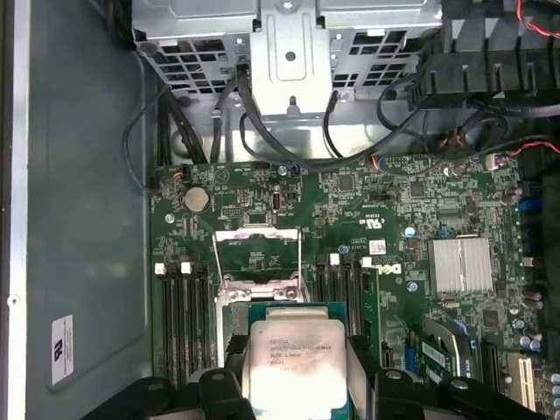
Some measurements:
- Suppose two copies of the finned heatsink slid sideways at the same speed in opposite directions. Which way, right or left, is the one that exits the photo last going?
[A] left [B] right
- A
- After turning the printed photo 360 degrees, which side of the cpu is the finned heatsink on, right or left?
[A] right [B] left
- A
